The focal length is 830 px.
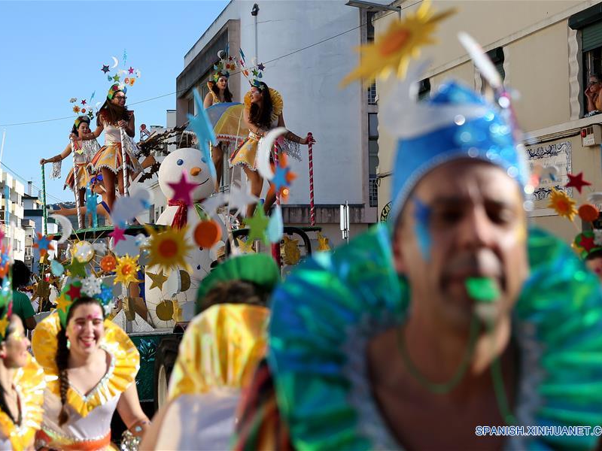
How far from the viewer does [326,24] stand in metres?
27.3

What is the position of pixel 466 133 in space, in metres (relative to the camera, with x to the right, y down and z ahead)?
(0.32, -0.18, 1.62)

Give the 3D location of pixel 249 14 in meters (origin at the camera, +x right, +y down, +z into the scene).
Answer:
(-1.75, -7.16, 28.15)

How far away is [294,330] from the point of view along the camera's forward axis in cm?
170

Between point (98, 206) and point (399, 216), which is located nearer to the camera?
point (399, 216)

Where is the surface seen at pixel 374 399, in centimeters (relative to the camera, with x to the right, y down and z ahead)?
(15, 35, 167)

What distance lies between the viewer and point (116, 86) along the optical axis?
13.4 metres

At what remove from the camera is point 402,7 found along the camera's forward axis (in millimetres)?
19983

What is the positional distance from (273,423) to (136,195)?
2845 millimetres

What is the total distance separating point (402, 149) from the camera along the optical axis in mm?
1676

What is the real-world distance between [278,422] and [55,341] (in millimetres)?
3375

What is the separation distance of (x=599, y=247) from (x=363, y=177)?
895 inches

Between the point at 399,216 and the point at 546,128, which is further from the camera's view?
the point at 546,128

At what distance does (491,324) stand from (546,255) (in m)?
0.32

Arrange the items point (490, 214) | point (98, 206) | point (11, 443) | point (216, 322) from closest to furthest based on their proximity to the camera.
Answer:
point (490, 214) < point (216, 322) < point (11, 443) < point (98, 206)

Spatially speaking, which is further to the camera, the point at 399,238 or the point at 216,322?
the point at 216,322

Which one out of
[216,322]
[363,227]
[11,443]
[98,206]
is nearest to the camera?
[216,322]

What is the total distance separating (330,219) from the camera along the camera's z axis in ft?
87.3

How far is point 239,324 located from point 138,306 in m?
7.66

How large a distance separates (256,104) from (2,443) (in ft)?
28.8

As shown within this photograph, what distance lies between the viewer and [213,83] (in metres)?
14.0

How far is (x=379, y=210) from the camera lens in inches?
874

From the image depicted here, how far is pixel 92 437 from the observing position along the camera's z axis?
14.9ft
